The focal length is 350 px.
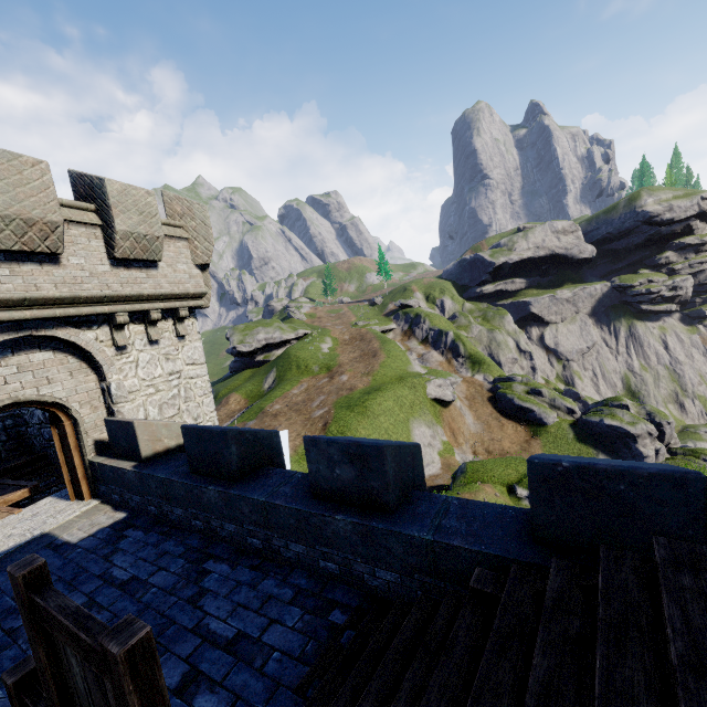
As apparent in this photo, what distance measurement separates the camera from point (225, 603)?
492cm

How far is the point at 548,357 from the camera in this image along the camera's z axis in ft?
213

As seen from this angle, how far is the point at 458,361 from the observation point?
1905 inches

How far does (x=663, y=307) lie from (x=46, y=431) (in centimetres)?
8486

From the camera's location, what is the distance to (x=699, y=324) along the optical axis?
6538cm

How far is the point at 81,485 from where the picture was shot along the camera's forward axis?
8523mm

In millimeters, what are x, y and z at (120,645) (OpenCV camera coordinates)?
(-854, 1074, 1299)

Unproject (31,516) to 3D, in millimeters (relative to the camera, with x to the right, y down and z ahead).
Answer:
(-7515, 3803, 8250)

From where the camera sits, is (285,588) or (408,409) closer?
(285,588)

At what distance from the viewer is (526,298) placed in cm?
6575

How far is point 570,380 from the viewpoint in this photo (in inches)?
2450

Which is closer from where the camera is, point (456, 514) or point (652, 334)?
point (456, 514)

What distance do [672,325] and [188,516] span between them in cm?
8598

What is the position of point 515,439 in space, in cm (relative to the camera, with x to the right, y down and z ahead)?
(1668, 882, 3644)

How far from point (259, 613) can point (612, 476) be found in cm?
456

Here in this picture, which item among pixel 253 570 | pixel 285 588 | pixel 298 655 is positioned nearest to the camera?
pixel 298 655

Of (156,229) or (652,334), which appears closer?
(156,229)

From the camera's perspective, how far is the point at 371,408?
33.9 m

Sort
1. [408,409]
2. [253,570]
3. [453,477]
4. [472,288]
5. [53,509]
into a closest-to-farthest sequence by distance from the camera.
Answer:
[253,570] → [53,509] → [453,477] → [408,409] → [472,288]

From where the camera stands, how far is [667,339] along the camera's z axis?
63781 mm

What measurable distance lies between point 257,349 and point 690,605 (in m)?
58.2

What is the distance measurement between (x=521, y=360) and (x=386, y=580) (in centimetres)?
5941

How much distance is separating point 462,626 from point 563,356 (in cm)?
7133
